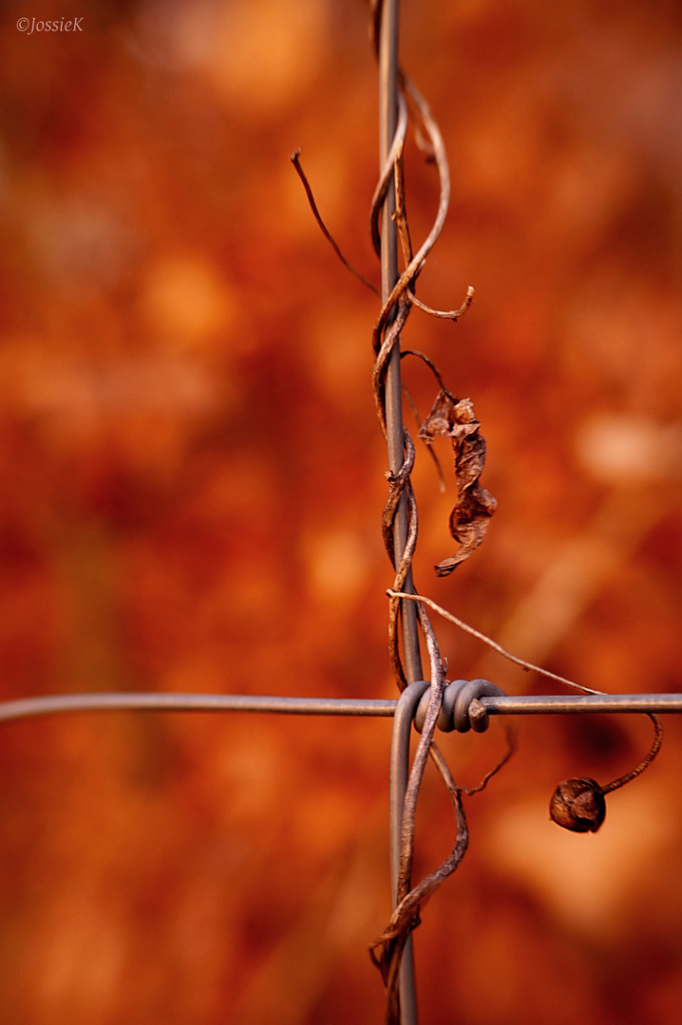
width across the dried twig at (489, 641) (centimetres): 0.1
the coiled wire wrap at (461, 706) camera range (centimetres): 10.1
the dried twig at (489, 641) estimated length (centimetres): 3.2
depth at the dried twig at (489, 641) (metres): 0.106
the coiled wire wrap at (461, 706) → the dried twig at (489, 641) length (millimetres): 10
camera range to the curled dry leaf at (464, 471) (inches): 4.5
